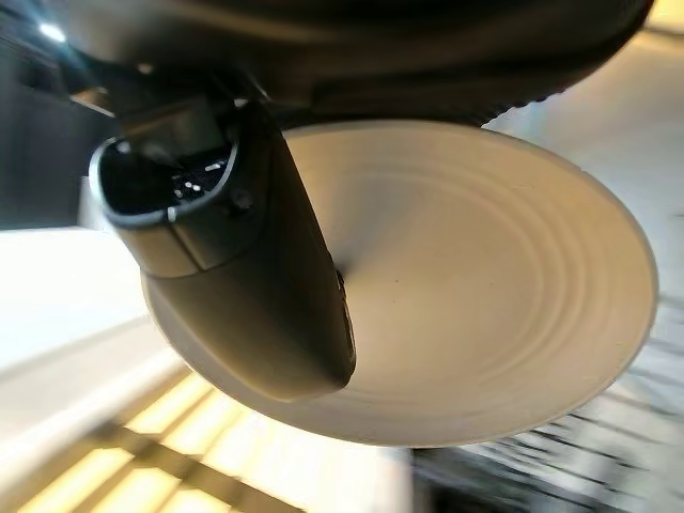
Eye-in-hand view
### Depth order question: does the point at (556, 350) come after the point at (466, 92) going away from the camera? Return a boolean.
True

### Checking: how far is the point at (593, 283) from my camera right now? Use mm.
107

### Of the point at (206, 314) and the point at (570, 384), which has the smaller depth?
point at (206, 314)

